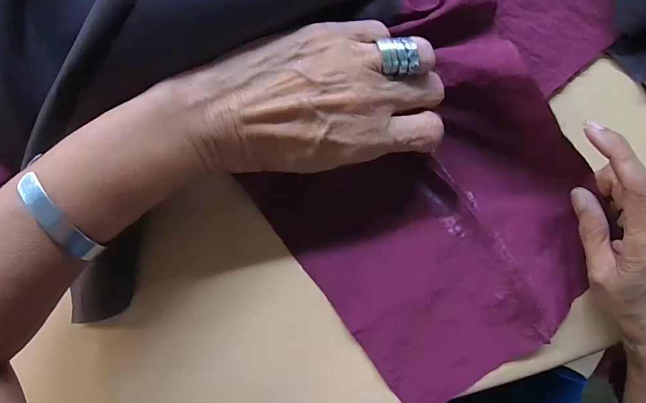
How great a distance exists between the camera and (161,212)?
0.214 metres

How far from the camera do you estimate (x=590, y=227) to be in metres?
0.189

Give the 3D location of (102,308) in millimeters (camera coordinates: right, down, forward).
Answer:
(-138, 61, 217)

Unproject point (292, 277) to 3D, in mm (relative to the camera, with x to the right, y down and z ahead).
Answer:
(-17, 42, 220)

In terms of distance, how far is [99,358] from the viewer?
22.2cm

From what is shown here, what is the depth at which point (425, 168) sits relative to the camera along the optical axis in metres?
0.212

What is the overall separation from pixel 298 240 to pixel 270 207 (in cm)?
2.4

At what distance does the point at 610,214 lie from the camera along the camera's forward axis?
18.8 centimetres

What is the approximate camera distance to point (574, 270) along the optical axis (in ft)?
0.689

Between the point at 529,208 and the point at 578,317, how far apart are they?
0.079m

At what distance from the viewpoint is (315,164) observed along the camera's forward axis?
0.585 feet

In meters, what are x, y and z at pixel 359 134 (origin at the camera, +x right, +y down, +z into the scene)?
(0.015, -0.029, 0.169)

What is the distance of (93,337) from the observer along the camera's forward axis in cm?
22.0

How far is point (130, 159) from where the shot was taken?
0.147 meters
